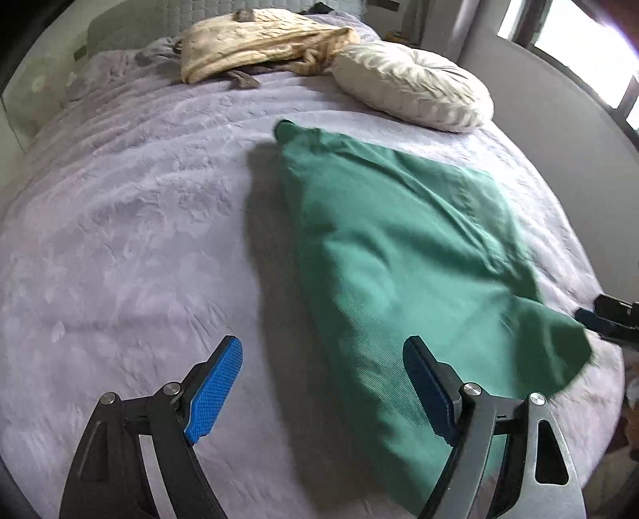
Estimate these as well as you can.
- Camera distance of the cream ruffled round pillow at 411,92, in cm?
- 34.4 cm.
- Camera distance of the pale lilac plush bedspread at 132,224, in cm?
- 21.7 cm.
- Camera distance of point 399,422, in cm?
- 12.5 cm.
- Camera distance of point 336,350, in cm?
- 15.3 cm.
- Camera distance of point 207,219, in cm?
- 22.8 cm.
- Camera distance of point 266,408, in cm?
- 15.9 cm.
